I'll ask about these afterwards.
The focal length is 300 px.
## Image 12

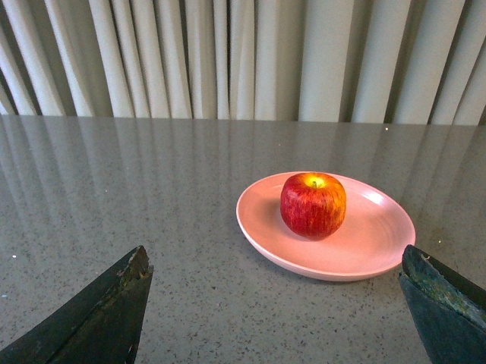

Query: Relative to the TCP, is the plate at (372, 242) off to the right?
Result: Yes
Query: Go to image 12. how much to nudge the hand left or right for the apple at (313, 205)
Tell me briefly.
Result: 6.2 cm right, more or less.
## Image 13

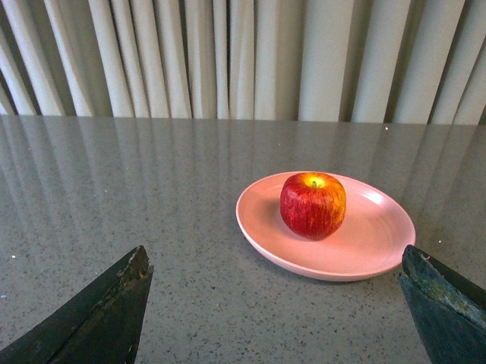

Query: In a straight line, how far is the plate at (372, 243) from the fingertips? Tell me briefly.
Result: I'd put it at 26.7 cm.
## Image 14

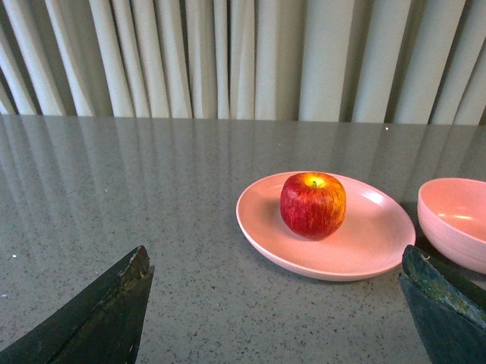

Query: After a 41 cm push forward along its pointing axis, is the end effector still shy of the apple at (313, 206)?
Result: No
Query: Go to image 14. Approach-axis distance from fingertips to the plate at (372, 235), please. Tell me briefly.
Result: The plate at (372, 235) is 18.9 cm ahead.
